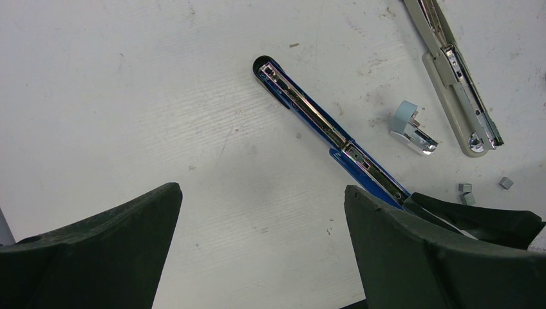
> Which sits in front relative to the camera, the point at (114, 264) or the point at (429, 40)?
point at (114, 264)
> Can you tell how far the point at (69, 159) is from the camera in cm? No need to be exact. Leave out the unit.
33
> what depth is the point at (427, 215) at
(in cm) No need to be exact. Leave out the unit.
30
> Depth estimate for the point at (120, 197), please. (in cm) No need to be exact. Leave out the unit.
34
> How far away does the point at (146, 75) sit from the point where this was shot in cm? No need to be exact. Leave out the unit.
33
